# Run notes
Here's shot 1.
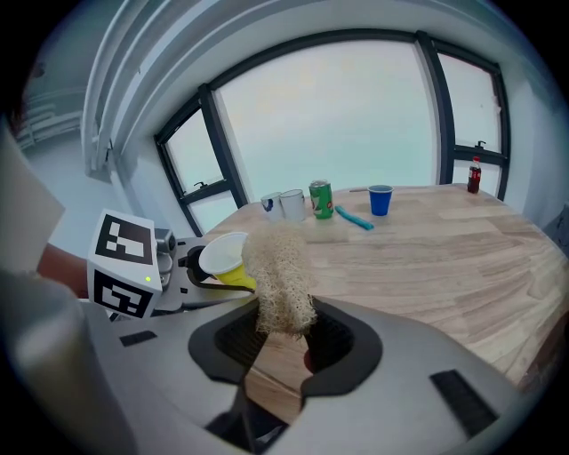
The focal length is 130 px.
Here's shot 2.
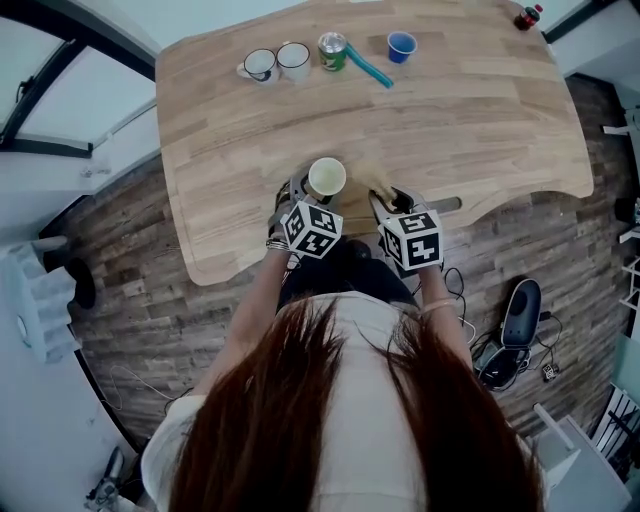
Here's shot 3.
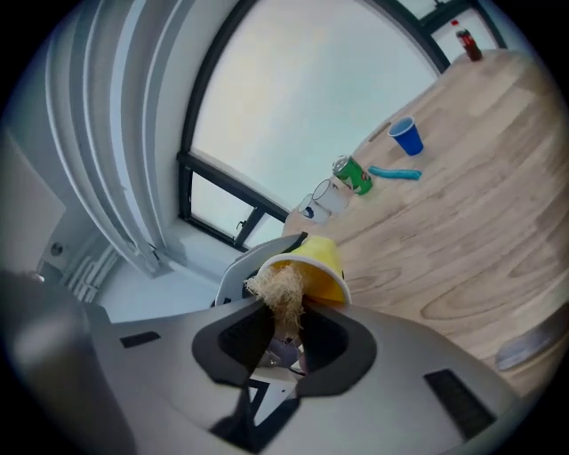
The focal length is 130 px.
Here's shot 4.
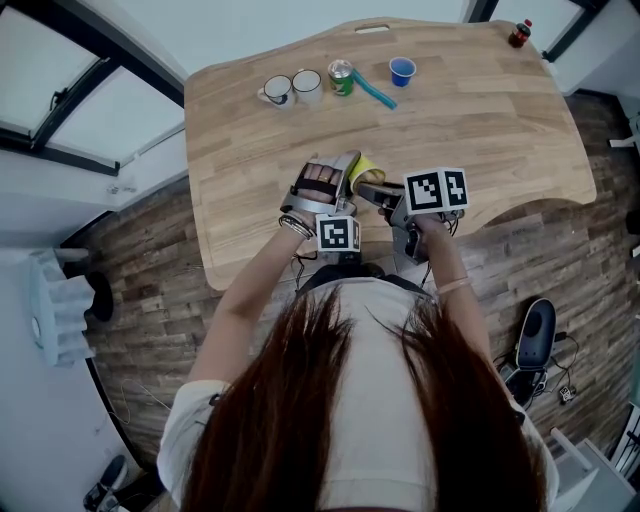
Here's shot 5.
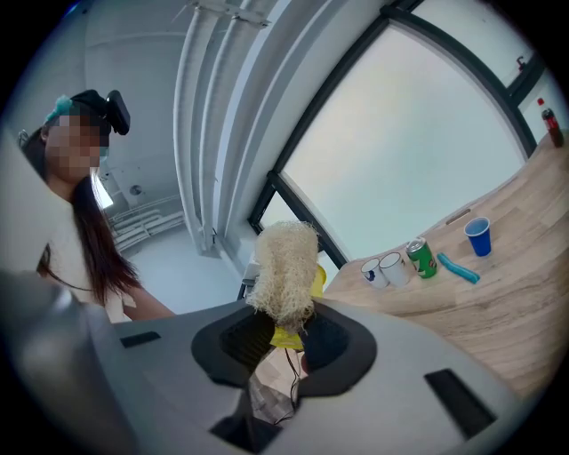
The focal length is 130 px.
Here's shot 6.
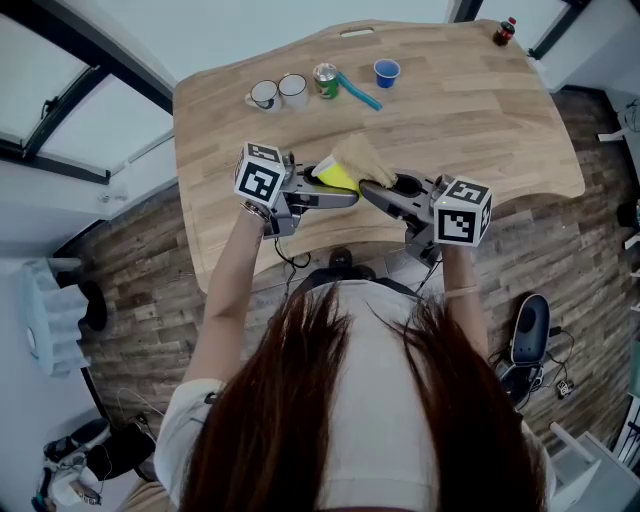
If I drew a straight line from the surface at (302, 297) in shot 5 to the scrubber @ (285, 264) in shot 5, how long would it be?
About 1.0 inches apart.
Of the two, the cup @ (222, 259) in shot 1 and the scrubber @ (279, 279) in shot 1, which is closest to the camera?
The scrubber.
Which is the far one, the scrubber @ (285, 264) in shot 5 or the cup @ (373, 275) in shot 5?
The cup is deeper.
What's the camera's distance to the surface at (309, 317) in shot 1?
I'd say 3.0 inches.
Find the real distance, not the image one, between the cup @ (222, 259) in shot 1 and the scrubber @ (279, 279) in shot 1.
roughly 4.7 inches
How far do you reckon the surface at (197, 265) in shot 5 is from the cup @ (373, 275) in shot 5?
approx 105.0 inches
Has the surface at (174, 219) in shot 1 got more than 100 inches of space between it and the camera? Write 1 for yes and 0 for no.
0
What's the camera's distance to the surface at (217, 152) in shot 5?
It's 35.5 inches away.
